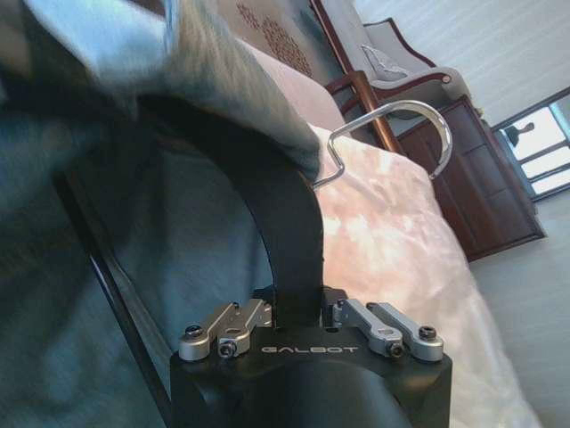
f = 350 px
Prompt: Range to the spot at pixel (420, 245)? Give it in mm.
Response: 946

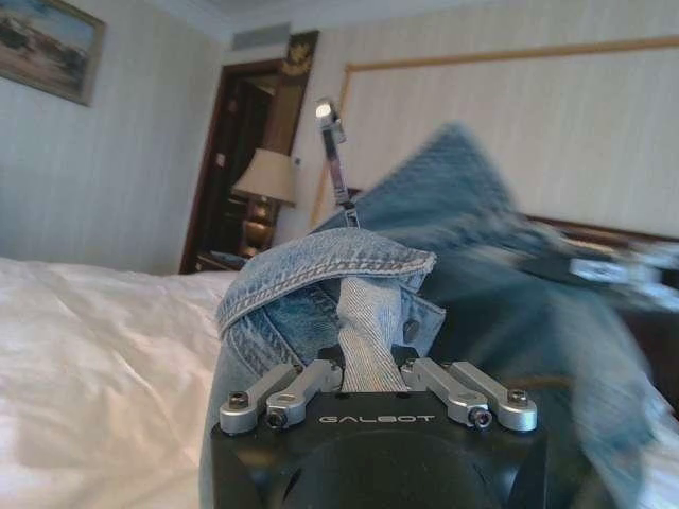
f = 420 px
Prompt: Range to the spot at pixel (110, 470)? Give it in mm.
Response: 483

